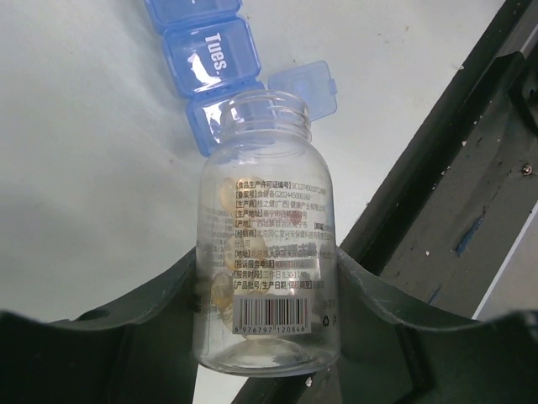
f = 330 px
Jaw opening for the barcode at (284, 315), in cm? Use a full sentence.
Measured across, the barcode at (284, 315) comes to 1.1cm.
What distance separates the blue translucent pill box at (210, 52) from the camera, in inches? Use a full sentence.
The blue translucent pill box at (210, 52) is at a depth of 5.7in.
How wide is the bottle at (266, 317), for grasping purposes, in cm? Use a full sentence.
Measured across, the bottle at (266, 317) comes to 5.0cm.
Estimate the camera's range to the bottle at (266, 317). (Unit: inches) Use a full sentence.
The distance between the lens and the bottle at (266, 317) is 3.9in.
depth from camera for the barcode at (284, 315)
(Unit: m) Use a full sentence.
The camera is separated from the barcode at (284, 315) by 0.100m.
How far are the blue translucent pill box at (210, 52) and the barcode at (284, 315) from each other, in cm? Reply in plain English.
Straight-line distance, the blue translucent pill box at (210, 52) to the barcode at (284, 315): 11.5cm.
